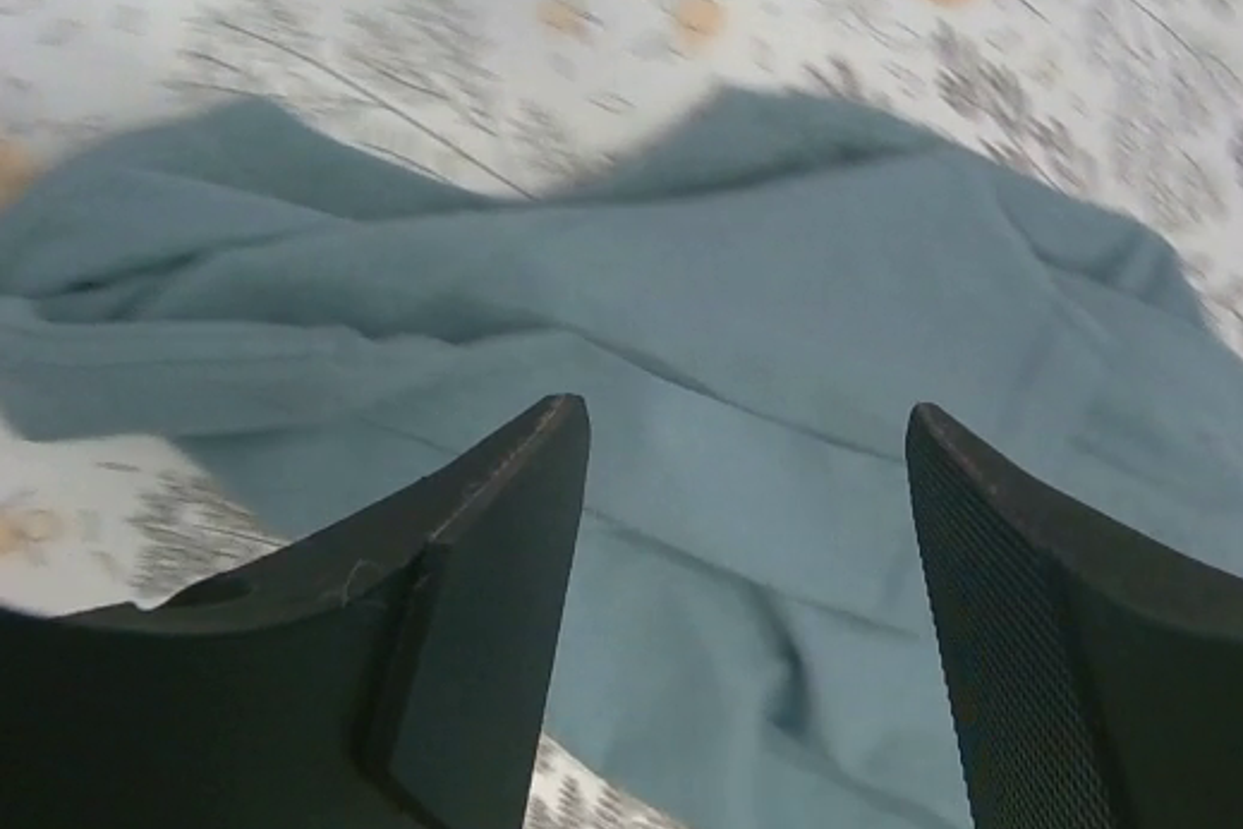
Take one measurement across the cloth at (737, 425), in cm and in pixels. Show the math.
Physical size ≈ 22.5 cm
Edge pixels: (551, 730), (918, 131)
Size in pixels = sqrt((918 - 551)^2 + (730 - 131)^2) = 702 px
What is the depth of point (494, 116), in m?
0.269
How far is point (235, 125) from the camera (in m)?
0.244
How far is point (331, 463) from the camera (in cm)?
24.9
